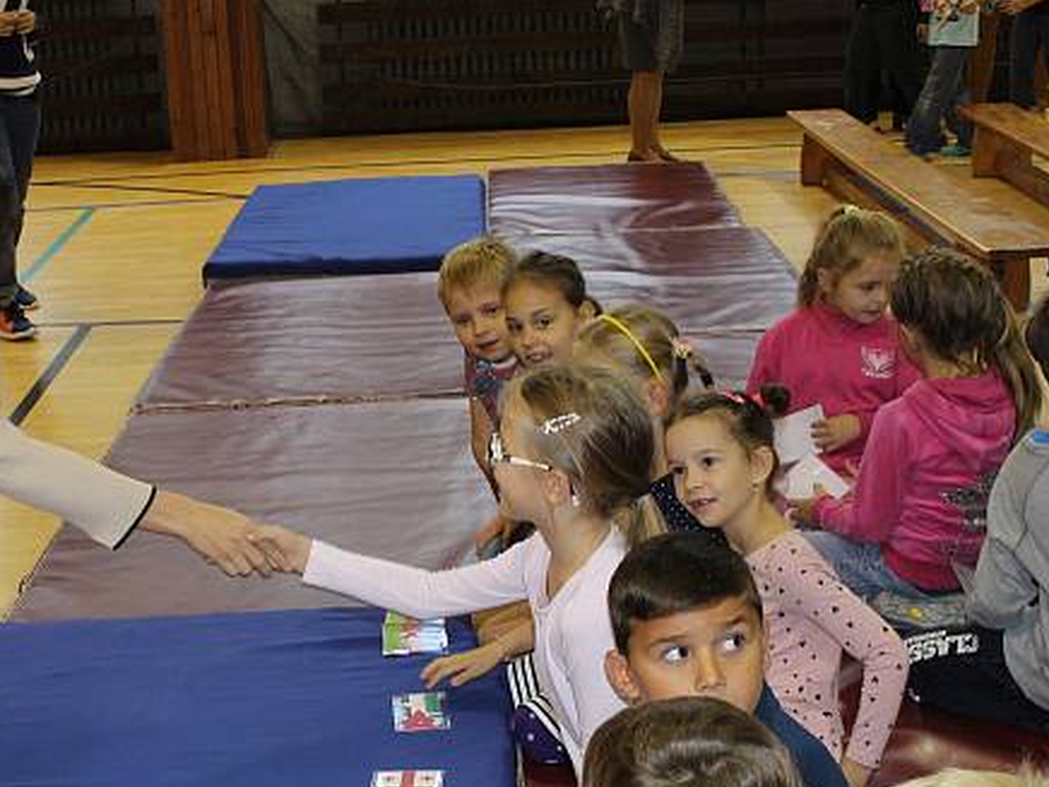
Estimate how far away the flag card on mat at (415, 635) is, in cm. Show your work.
Endpoints: (381, 635), (448, 635)
True size ≈ 14.8 cm
Size in the image = 448 - 381 = 67 px
Focal length ≈ 1770 px
Distance = focal length × true size / size in the image = 1770 × 14.8 / 67 = 391.0 cm
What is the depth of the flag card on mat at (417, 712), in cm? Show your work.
Endpoints: (392, 721), (449, 721)
True size ≈ 11.6 cm
Size in the image = 449 - 392 = 57 px
Distance = focal length × true size / size in the image = 1770 × 11.6 / 57 = 360.2 cm
